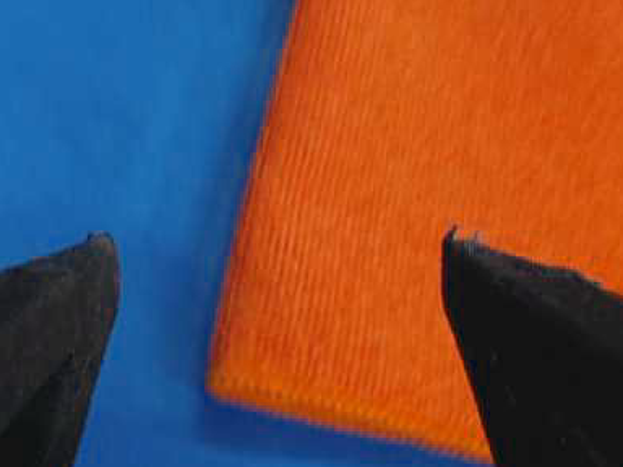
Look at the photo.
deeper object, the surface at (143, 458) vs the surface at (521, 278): the surface at (143, 458)
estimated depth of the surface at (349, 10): 26.4 cm
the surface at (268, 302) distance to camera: 24.0 cm
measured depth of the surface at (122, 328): 24.3 cm
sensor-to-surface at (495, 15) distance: 27.0 cm
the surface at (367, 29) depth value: 26.3 cm
